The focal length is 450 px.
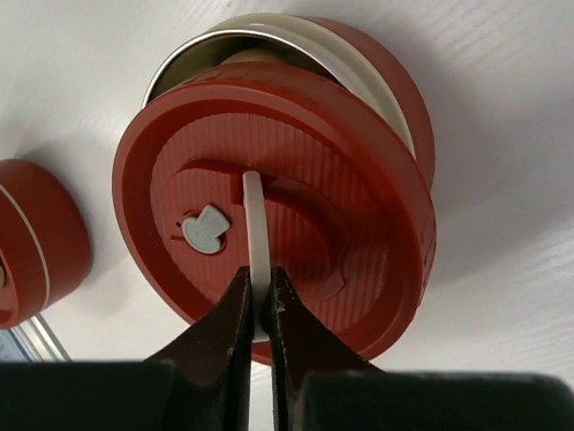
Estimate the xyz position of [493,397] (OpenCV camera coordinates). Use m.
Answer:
(0.015, 0.013, 0.033)

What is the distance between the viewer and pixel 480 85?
0.539 ft

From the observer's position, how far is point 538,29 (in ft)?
0.49

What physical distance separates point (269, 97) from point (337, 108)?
0.02 meters

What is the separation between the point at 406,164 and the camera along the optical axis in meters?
0.13

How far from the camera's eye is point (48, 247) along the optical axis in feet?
0.98

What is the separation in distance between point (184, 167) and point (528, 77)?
0.12 m

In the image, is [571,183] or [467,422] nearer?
[467,422]

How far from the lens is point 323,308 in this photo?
15.2 cm

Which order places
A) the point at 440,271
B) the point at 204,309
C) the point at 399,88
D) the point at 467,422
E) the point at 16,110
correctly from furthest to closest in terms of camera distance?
1. the point at 16,110
2. the point at 440,271
3. the point at 204,309
4. the point at 399,88
5. the point at 467,422

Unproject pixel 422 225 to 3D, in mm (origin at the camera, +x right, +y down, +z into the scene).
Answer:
(38, 3, 129)

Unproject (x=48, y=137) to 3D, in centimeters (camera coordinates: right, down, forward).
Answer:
(-16.8, -5.5, 31.1)

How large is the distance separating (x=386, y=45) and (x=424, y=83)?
0.82 inches

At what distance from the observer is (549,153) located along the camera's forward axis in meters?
0.16

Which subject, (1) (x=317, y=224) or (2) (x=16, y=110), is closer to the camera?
(1) (x=317, y=224)

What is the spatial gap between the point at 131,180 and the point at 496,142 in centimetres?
13.4

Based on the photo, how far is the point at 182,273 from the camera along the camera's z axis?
175 mm

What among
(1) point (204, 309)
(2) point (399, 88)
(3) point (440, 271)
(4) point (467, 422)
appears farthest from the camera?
(3) point (440, 271)

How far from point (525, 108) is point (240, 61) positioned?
101 mm

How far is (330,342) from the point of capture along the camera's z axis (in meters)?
0.09

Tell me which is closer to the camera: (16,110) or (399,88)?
(399,88)

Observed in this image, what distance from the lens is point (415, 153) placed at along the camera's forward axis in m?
0.15

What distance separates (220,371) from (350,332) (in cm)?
9.2
